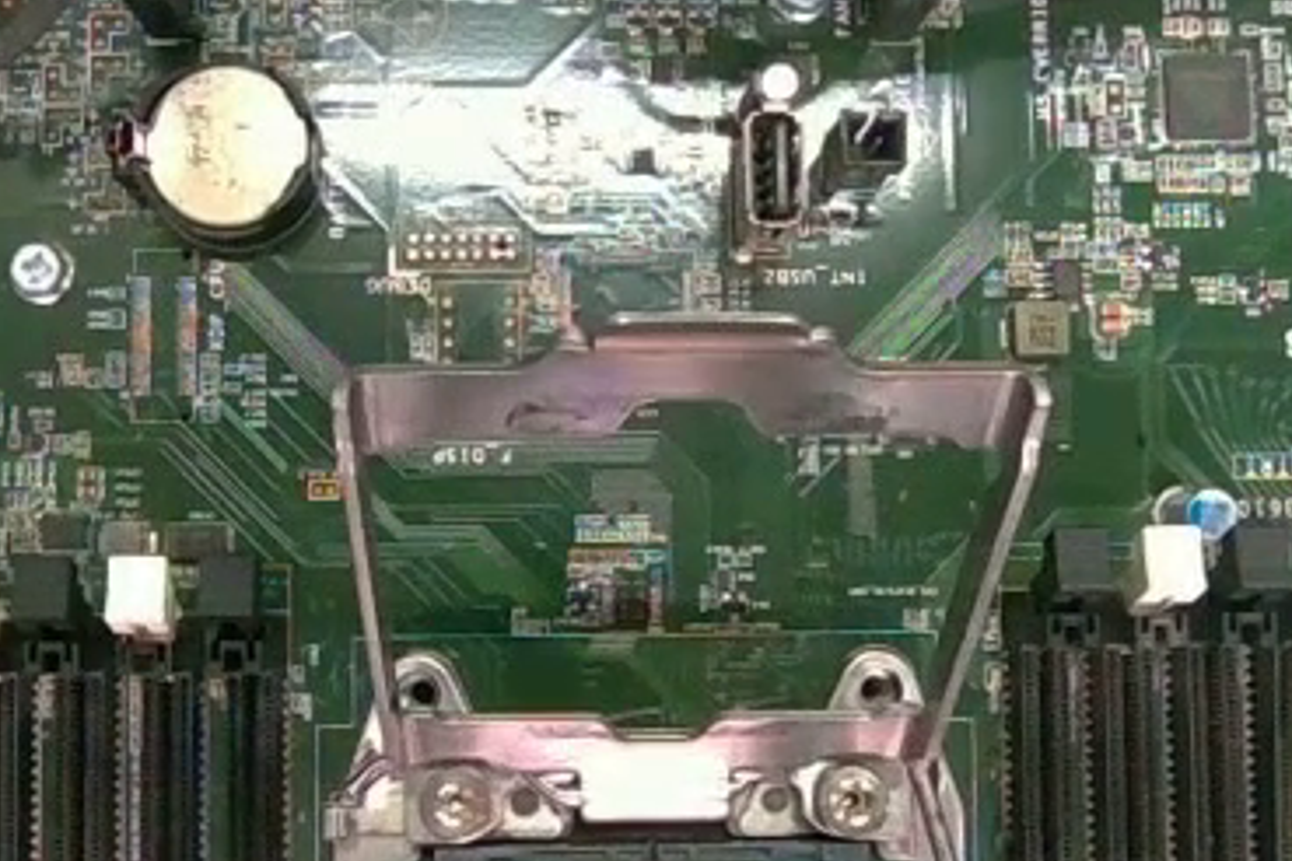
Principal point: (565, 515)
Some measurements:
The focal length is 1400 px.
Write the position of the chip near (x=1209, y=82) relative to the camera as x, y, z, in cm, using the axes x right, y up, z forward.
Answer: [8.2, 5.5, 17.5]
